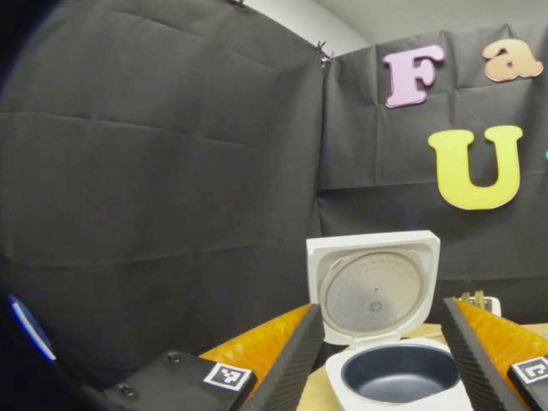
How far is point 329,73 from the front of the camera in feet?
4.401

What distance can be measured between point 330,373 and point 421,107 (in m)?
1.079

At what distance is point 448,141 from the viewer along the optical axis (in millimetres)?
775

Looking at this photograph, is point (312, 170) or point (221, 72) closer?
point (221, 72)

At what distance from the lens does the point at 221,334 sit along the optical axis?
85.5cm

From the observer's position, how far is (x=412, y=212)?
87.8cm

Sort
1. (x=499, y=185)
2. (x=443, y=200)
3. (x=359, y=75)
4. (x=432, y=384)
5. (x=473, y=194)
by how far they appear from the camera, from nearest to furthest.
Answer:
1. (x=432, y=384)
2. (x=499, y=185)
3. (x=473, y=194)
4. (x=443, y=200)
5. (x=359, y=75)

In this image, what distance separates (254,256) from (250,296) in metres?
0.174

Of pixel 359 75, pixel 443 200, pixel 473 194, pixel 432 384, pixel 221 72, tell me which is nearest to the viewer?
pixel 432 384

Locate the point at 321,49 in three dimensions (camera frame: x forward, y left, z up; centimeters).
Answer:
(137.7, -20.7, 108.9)

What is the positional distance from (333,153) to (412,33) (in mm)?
2605

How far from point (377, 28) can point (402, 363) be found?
3584 millimetres

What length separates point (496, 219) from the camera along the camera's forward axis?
636mm

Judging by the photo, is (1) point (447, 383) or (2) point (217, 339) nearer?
(1) point (447, 383)

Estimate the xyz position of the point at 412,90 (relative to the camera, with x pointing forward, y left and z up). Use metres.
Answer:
(0.927, -0.557, 0.572)

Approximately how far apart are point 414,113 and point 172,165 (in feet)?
3.085

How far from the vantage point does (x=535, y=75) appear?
1.614ft

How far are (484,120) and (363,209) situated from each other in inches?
24.96

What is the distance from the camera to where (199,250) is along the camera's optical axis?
853 millimetres

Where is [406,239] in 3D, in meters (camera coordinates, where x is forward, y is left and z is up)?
(0.418, -0.226, -0.071)

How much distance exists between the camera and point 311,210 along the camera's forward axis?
1.229 m

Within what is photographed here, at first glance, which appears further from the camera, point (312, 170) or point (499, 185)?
point (312, 170)

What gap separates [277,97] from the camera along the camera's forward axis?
1124mm
